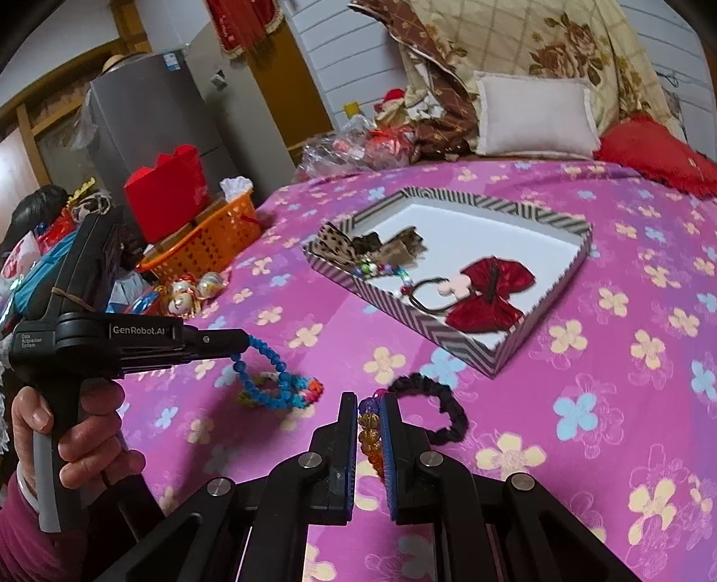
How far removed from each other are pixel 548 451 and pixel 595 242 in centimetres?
28.2

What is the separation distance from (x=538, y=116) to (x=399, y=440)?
3.247ft

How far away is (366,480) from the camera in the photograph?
0.173 meters

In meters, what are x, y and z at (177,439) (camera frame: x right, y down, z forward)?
(-0.208, 0.161, 0.258)

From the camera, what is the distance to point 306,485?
0.062 metres

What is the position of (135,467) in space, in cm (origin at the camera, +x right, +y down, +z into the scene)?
(-15.8, 11.6, 13.4)

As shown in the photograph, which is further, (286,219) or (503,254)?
(286,219)

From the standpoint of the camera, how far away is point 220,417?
0.266 m

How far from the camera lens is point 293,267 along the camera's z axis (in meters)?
0.481

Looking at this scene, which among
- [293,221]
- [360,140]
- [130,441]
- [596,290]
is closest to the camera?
[596,290]

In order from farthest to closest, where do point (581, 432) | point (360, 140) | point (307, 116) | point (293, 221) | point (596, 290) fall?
1. point (307, 116)
2. point (360, 140)
3. point (293, 221)
4. point (596, 290)
5. point (581, 432)

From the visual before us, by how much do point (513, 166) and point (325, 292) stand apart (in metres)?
0.499

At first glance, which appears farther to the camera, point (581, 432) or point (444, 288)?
point (444, 288)

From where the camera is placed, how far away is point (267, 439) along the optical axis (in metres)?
0.228

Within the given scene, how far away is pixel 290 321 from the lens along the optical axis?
0.359 m

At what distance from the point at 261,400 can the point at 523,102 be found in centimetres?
104.3

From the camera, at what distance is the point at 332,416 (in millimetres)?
228

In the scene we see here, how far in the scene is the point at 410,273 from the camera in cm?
35.0

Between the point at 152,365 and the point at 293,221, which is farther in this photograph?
the point at 293,221

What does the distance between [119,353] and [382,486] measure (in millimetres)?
186

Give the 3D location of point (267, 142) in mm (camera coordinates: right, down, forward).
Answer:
(-518, -874, 1510)

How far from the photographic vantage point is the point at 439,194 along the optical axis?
1.473ft

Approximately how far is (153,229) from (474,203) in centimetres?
62.6
